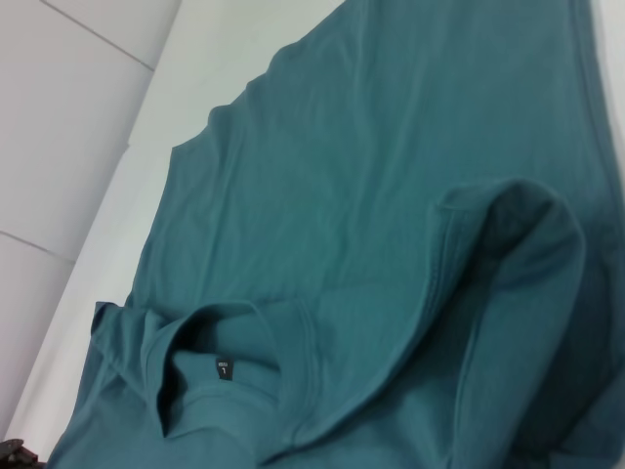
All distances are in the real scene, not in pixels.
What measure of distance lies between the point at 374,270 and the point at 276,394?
9.8 cm

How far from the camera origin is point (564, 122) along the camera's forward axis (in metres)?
0.294

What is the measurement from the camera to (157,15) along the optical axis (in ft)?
3.947

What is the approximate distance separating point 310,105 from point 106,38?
31.33 inches

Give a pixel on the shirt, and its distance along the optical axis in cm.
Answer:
[372, 195], 36.6 cm

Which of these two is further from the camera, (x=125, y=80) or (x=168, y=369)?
(x=125, y=80)

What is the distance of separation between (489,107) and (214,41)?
0.610 m

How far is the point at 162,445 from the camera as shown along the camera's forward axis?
0.450 m

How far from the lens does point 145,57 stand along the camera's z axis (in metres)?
1.180

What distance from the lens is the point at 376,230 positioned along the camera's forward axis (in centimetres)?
35.2

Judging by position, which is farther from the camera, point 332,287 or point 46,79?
point 46,79

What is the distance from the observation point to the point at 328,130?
17.65 inches

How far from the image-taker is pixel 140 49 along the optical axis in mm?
1173

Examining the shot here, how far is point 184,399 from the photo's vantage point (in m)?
0.446

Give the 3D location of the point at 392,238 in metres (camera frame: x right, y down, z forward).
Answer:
(0.042, 0.000, 0.339)

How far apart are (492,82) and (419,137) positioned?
5.1cm

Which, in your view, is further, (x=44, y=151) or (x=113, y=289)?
(x=44, y=151)

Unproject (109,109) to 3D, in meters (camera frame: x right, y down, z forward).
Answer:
(-0.393, -0.242, 1.125)
